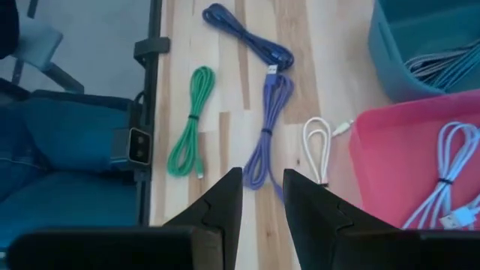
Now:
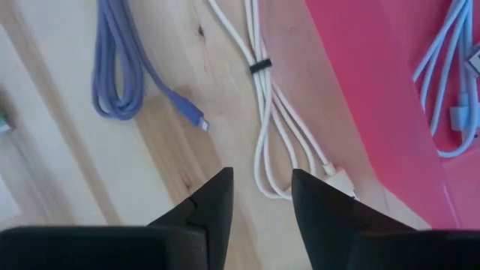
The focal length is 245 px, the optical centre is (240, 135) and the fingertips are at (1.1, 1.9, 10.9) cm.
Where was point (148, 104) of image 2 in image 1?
[264, 186]
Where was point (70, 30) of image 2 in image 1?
[244, 145]
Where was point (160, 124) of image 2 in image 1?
[266, 197]
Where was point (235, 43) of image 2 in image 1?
[313, 171]
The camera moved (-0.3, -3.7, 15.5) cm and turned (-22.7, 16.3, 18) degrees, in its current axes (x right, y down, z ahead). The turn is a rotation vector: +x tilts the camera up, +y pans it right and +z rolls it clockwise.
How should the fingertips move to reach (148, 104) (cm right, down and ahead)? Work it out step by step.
In image 1: (264, 186)
Lens distortion: small
Without the rotation = (264, 186) rotated by (22.7, -16.3, -18) degrees = (193, 90)
Parallax in x = 193 - 148 = 45 px
Pixels from centre = 193 - 240 = -47 px
Depth = (focal length * move right - pixels from centre * move ahead) / parallax = (245 * (-0.3) - (-47) * 15.5) / 45 = (-73.5 - (-728.5)) / 45 = 655 / 45 = 14.6 cm
Right of the camera = (x - centre x) * depth / focal length = (148 - 240) * 14.6 / 245 = -5.5 cm
Down from the camera = (y - centre y) * depth / focal length = (104 - 135) * 14.6 / 245 = -1.8 cm
Offset = (right, down, depth) - fingertips = (-5.5, -1.8, 14.6) - (1.1, 1.9, 10.9) = (-6.6, -3.7, 3.7) cm
If I closed now, would that point be between the fingertips? no
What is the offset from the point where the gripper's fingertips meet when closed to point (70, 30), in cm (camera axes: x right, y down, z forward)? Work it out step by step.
In image 1: (244, 145)
Lens distortion: small
Without the rotation = (244, 145) rotated by (22.7, -16.3, -18) degrees = (158, 54)
Parallax in x = 158 - 70 = 88 px
Pixels from centre = 158 - 240 = -82 px
Depth = (focal length * move right - pixels from centre * move ahead) / parallax = (245 * (-0.3) - (-82) * 15.5) / 88 = (-73.5 - (-1271)) / 88 = 1197.5 / 88 = 13.6 cm
Right of the camera = (x - centre x) * depth / focal length = (70 - 240) * 13.6 / 245 = -9.4 cm
Down from the camera = (y - centre y) * depth / focal length = (30 - 135) * 13.6 / 245 = -5.8 cm
Offset = (right, down, depth) - fingertips = (-9.4, -5.8, 13.6) - (1.1, 1.9, 10.9) = (-10.5, -7.7, 2.7) cm
If I closed now, would that point be between the fingertips? no
